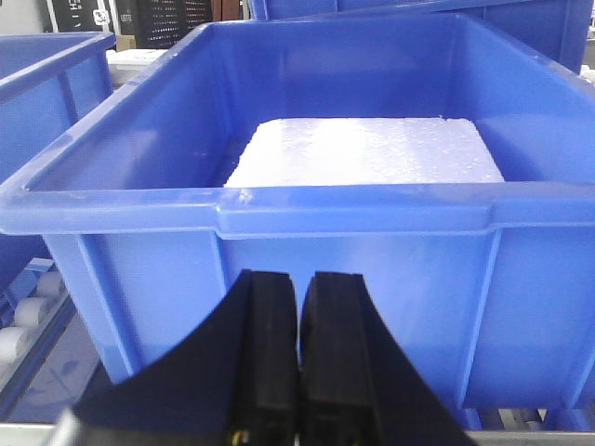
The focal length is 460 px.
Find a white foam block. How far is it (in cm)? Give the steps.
Pixel: (300, 150)
Edge pixels: (243, 153), (486, 148)
Size in pixels = √((486 - 243)² + (153 - 148)²) = 243 px
Physical size ≈ 23.7 cm
Distance from the camera = focal length × physical size / size in pixels = 460 × 23.7 / 243 = 44.9 cm
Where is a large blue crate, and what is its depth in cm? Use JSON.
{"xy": [478, 269], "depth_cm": 23.7}
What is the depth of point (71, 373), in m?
0.353
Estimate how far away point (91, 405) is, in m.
0.060
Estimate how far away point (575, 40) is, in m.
0.623
